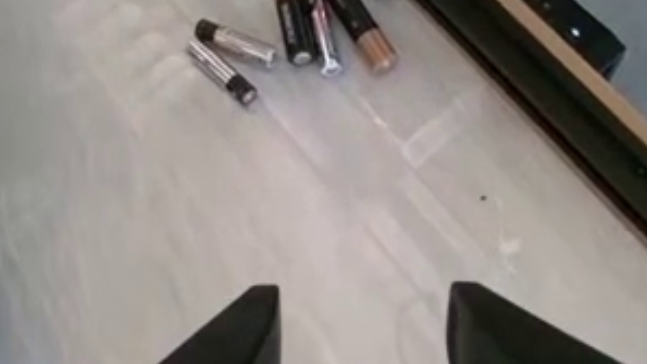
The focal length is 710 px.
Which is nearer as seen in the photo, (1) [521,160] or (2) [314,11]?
(1) [521,160]

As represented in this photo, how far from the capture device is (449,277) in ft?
0.99

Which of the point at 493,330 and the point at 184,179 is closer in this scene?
the point at 493,330

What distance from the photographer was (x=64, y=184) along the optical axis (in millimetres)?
342

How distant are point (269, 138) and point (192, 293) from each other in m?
0.08

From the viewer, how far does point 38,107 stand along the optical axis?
35.8 centimetres

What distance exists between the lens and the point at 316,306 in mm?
305

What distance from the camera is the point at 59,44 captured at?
368 mm

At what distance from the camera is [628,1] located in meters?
1.24

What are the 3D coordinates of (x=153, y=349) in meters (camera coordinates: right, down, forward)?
(-0.076, 0.074, 0.309)

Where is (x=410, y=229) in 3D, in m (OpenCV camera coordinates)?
(0.038, 0.021, 0.310)

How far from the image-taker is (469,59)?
33.3 centimetres

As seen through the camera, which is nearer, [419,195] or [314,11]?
[419,195]

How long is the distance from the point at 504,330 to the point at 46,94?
0.32 metres

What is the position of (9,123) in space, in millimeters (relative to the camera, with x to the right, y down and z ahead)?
(-161, -30, 357)

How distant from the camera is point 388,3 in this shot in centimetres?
34.7

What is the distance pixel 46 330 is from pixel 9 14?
175 mm

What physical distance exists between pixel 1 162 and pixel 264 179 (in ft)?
0.45

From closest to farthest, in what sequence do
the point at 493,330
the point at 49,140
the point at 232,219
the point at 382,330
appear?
the point at 493,330 → the point at 382,330 → the point at 232,219 → the point at 49,140

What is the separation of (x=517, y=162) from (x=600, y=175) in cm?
3.4

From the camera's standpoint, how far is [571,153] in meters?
0.31

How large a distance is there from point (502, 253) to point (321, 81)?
0.12 meters

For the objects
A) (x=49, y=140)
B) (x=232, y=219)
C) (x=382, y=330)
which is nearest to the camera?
(x=382, y=330)
